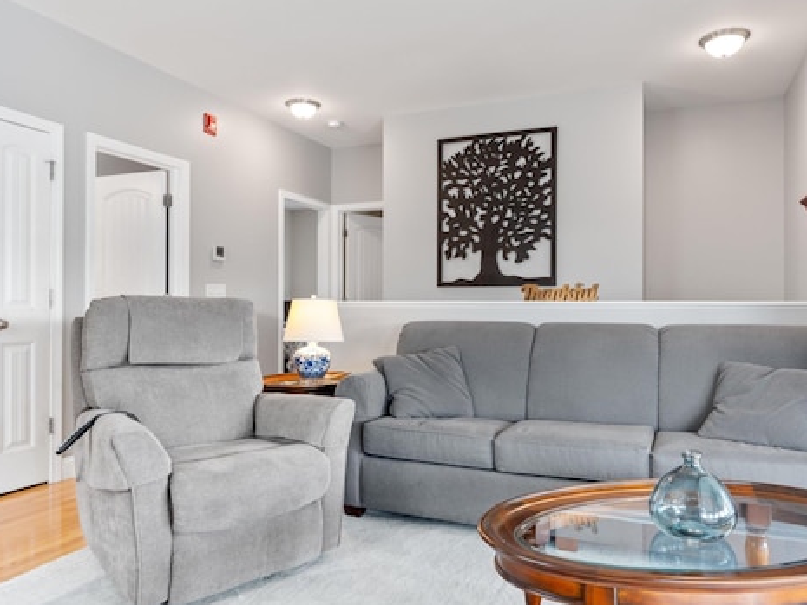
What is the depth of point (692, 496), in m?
1.436
